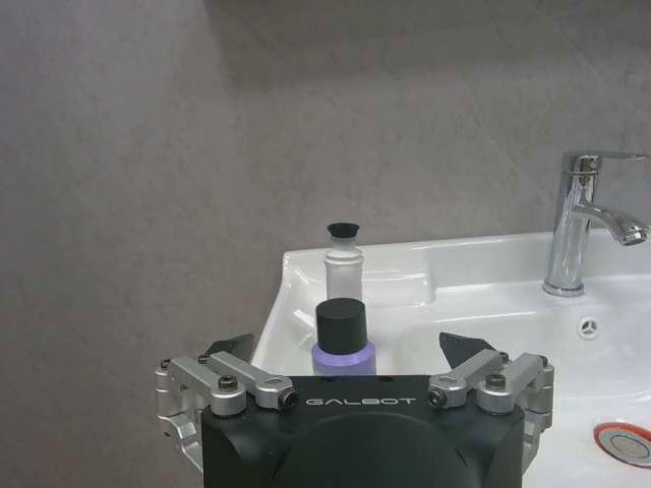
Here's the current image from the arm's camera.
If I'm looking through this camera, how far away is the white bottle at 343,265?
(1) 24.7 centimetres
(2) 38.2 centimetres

2

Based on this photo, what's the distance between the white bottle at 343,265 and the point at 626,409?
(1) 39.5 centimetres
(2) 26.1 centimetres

1

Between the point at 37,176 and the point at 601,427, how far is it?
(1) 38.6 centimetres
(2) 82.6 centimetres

2

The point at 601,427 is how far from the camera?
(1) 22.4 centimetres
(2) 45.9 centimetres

2

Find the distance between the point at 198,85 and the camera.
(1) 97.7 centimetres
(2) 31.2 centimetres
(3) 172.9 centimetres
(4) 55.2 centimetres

4

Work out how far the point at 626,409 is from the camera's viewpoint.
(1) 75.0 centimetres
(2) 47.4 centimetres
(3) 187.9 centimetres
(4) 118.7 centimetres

2

